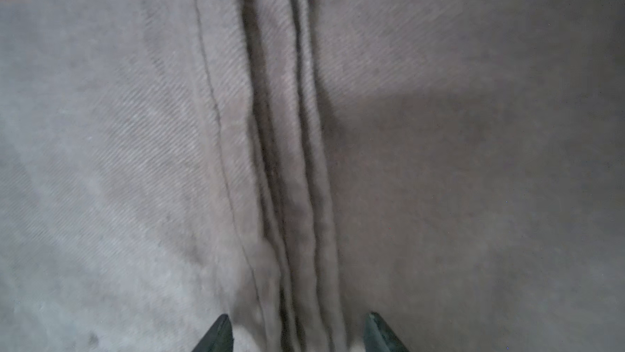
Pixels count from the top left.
> The cloth at (x=198, y=126), relative to the gripper: left side or right side?
Horizontally, the cloth at (x=198, y=126) is offset from the gripper to the left.
> How far ahead of the fingertips, in the direction they point, is the cloth at (x=198, y=126)? A rough figure will do.
The remaining forward travel before the fingers are even with the cloth at (x=198, y=126) is 25 mm.
